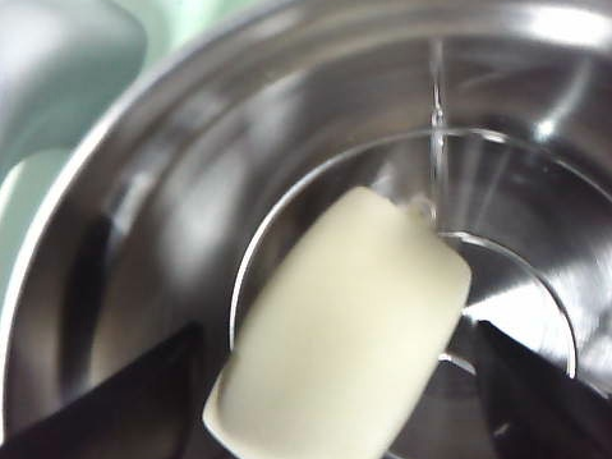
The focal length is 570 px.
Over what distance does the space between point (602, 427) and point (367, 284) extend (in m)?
0.043

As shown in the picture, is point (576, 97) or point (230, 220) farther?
point (230, 220)

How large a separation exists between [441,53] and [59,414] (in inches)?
3.41

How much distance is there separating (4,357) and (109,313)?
0.065ft

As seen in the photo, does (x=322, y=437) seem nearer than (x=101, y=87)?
Yes

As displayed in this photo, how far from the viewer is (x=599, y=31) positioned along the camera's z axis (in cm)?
8.6

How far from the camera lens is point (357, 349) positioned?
104 mm

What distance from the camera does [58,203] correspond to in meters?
0.096

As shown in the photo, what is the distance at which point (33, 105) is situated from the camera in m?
0.120

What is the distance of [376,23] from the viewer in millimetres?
93

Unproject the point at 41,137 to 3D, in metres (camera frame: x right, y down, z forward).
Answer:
(-0.057, -0.020, 0.128)

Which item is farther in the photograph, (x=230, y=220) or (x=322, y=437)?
(x=230, y=220)

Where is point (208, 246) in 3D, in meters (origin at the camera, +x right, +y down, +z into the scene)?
(-0.022, 0.004, 0.131)

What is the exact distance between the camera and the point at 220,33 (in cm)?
8.9

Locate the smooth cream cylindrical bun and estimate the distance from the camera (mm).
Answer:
[339,395], 106 mm

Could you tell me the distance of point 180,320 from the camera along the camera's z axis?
133 millimetres

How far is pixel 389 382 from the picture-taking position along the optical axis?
10.6cm

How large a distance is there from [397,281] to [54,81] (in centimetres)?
8.2
